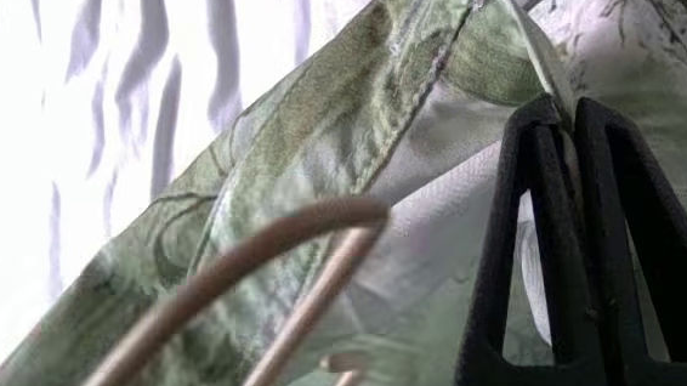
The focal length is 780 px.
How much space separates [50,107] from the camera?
0.601m

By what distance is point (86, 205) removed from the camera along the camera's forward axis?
584mm

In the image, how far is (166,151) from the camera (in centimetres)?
51.0

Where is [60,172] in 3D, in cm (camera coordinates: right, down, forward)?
(-19.5, -1.5, 60.3)

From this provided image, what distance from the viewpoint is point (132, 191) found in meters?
0.541

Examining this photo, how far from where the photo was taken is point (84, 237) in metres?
0.590

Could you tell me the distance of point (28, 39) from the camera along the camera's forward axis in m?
0.610

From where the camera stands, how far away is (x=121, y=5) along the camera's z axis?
0.527 meters

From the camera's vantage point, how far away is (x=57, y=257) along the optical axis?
61.3cm

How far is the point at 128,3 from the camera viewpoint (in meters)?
0.521

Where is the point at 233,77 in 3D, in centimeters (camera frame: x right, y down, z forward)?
(-6.1, -6.7, 47.1)
